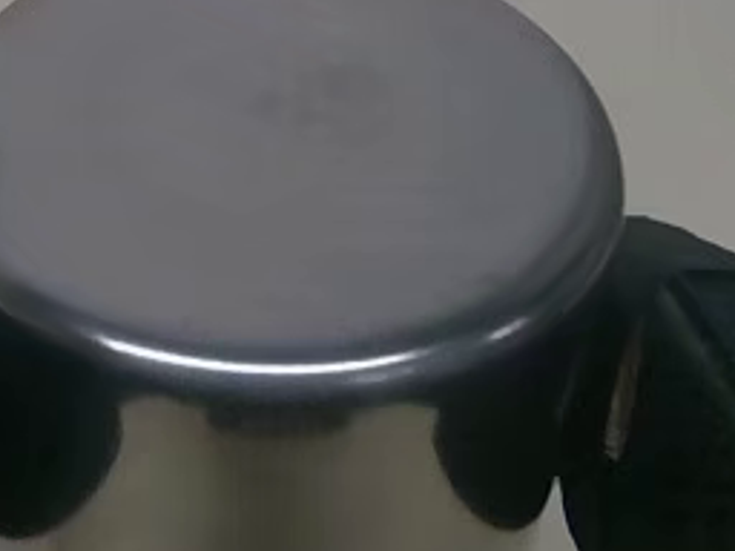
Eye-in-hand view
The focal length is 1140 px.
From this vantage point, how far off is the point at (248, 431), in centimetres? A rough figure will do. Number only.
7
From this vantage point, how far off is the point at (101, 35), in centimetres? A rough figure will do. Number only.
9
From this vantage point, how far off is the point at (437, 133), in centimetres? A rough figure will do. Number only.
8
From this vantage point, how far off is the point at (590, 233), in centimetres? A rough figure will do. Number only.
8
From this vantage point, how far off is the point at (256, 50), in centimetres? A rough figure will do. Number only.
9
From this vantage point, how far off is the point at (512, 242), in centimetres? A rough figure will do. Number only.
8
